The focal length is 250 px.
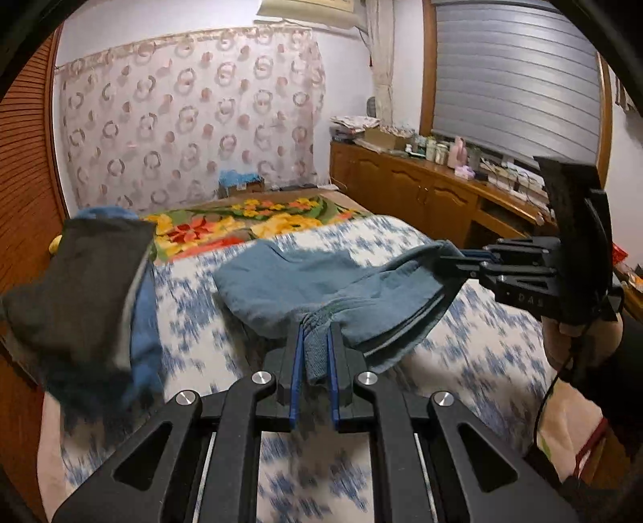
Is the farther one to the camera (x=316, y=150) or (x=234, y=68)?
(x=316, y=150)

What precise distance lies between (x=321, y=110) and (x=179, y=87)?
1201 mm

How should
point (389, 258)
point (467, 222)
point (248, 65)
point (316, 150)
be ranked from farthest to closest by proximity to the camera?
1. point (316, 150)
2. point (248, 65)
3. point (467, 222)
4. point (389, 258)

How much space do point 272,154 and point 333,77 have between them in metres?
0.908

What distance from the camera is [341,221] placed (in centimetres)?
115.4

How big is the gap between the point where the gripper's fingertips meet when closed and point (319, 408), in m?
0.114

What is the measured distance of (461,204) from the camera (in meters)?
1.216

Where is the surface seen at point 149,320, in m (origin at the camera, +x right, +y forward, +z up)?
(-0.157, 0.196, -0.047)

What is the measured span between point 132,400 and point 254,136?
6.512ft

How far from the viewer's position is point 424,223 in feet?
4.915

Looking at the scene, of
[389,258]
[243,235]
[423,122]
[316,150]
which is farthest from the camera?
[316,150]

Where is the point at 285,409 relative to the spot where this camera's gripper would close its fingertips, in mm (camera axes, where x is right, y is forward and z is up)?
(-8, -65, -6)

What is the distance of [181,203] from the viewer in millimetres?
1720

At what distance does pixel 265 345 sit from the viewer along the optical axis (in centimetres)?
25.8

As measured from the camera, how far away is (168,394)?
0.193m

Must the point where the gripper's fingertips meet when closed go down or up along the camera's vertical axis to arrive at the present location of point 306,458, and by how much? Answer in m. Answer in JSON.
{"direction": "down", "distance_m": 0.119}

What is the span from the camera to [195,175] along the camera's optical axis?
1669mm

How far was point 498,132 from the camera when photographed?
1152 mm

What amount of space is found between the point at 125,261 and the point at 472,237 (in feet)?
5.151

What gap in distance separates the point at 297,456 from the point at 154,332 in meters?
0.168

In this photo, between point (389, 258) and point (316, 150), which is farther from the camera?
point (316, 150)

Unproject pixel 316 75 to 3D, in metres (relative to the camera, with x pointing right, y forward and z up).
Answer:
(0.017, 1.609, 1.625)

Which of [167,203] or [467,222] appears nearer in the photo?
[467,222]

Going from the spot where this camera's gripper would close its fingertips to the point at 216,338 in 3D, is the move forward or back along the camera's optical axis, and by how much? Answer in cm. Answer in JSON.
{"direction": "forward", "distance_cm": 12.8}

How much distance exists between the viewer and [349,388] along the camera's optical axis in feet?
0.233

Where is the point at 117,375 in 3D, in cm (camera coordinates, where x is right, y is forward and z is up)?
(-16.6, 14.8, -8.7)

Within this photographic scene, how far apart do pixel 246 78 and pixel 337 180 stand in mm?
1207
